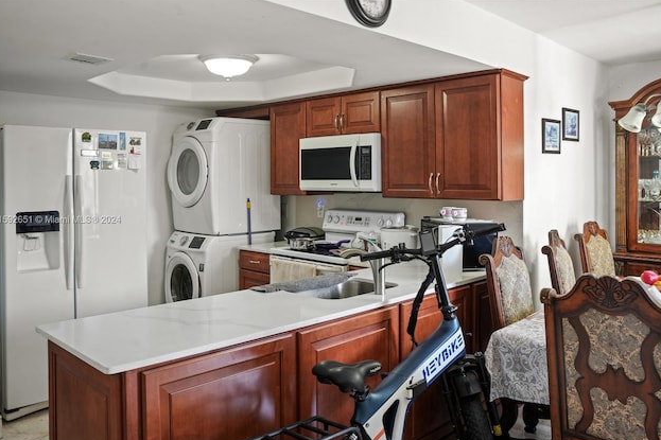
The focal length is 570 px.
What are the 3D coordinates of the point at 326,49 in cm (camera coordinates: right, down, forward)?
(-2, -83, 273)

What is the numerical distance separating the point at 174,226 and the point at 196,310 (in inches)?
110

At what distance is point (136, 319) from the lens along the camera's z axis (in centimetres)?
219

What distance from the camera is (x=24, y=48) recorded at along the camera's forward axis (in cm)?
276

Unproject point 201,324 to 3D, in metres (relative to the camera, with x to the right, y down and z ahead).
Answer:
(-0.49, 0.39, 2.12)

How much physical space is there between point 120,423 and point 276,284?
47.2 inches

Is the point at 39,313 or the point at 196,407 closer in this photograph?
the point at 196,407

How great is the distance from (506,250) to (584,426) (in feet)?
4.14

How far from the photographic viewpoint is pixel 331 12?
7.35 feet

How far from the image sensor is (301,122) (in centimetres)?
450

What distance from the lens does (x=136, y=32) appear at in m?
2.46

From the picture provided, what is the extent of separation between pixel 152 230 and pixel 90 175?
129cm

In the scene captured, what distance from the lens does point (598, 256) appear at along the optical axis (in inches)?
153

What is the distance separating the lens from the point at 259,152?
487 centimetres

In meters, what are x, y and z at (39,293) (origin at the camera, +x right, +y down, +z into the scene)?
(-1.79, 0.45, 3.47)

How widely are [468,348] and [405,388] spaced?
1171 millimetres

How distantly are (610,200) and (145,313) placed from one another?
3.64 metres

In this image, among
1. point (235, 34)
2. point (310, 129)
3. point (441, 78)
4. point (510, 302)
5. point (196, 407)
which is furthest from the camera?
point (310, 129)

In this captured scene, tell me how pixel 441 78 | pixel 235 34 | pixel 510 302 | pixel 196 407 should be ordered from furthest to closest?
pixel 441 78
pixel 510 302
pixel 235 34
pixel 196 407

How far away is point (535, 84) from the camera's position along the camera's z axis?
11.7ft

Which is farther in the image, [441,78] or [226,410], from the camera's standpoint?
[441,78]

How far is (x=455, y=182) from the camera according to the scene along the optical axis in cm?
353

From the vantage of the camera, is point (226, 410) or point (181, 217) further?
point (181, 217)
